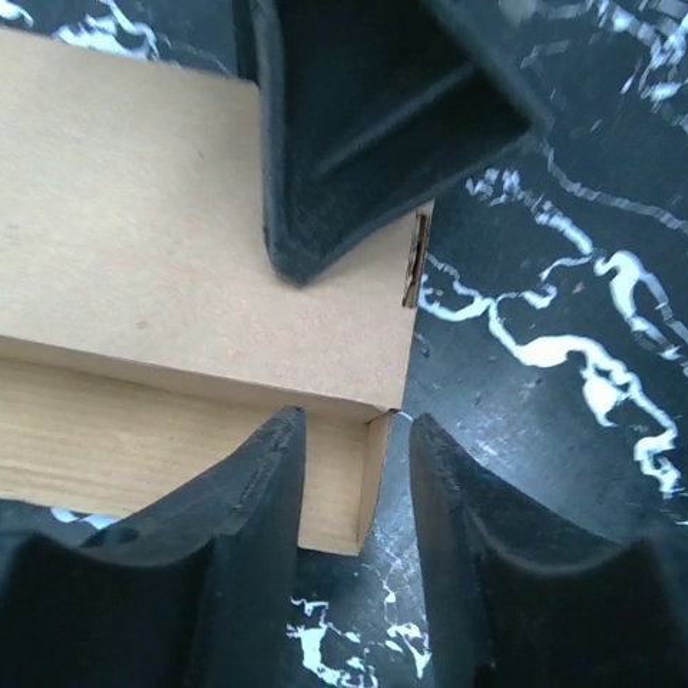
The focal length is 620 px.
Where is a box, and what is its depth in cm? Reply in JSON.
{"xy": [43, 336], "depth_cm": 16.7}
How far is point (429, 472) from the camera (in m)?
0.113
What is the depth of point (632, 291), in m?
0.248
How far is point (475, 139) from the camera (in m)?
0.143
